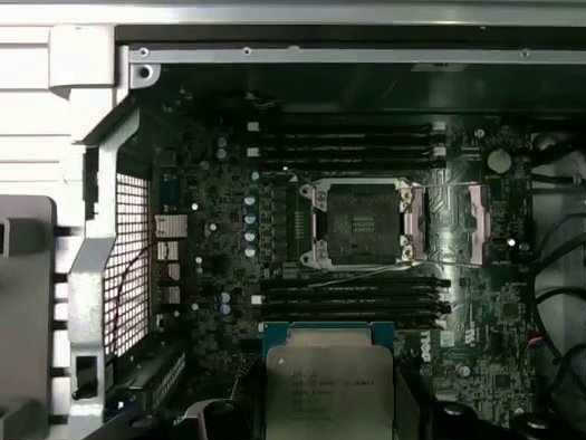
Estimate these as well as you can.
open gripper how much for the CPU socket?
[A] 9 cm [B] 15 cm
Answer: [A] 9 cm
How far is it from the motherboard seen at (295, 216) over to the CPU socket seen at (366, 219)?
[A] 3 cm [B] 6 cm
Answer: [B] 6 cm
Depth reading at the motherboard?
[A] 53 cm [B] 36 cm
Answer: [B] 36 cm
